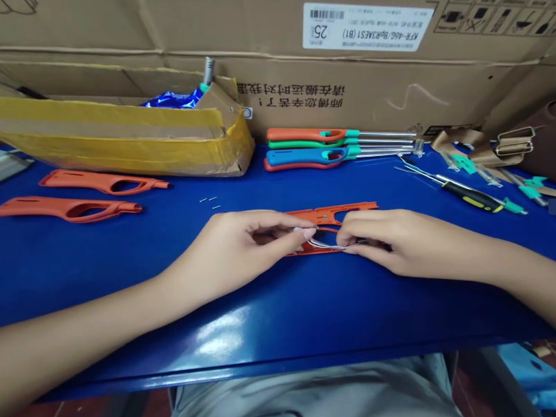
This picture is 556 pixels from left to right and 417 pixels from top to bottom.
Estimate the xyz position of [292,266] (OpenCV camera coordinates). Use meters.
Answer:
(0.017, 0.081, 0.245)

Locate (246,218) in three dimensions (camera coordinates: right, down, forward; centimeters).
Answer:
(-2.5, 1.1, 19.5)

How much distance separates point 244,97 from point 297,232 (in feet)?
0.908

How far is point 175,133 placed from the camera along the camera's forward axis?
0.253 metres

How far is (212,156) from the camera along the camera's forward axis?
0.288 meters

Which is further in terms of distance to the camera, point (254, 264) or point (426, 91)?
point (426, 91)

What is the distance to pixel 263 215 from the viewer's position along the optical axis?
20.4cm

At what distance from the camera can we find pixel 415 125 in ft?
1.182

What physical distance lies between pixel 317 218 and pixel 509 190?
32.5 centimetres

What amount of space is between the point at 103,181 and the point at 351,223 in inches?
13.52

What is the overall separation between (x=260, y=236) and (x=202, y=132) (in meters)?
0.162

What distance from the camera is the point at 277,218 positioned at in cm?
21.1

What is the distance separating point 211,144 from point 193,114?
0.048 metres

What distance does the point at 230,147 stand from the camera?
283mm

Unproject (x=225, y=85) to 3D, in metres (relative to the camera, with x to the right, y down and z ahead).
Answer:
(-0.066, -0.205, 0.275)

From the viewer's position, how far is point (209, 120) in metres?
0.232

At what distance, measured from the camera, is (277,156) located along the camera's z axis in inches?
12.95

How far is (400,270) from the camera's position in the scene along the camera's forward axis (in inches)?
7.54

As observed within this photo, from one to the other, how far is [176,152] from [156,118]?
0.184ft
